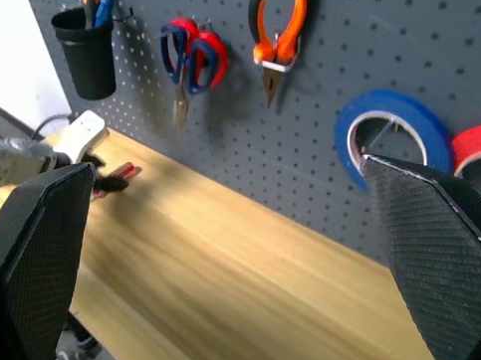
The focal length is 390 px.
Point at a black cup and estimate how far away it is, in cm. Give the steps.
Location: (87, 49)
Endpoints: (67, 60), (111, 45)
Apparent size = √((111 − 67)² + (60 − 45)²) = 46 px
Real size ≈ 6.4 cm
Depth = focal length × real size ÷ apparent size = 390 × 6.4 ÷ 46 = 54.3 cm
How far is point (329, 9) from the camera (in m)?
0.35
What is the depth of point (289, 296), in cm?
48.1
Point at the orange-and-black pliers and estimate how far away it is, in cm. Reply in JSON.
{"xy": [282, 53], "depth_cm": 38.1}
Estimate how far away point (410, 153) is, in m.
0.38
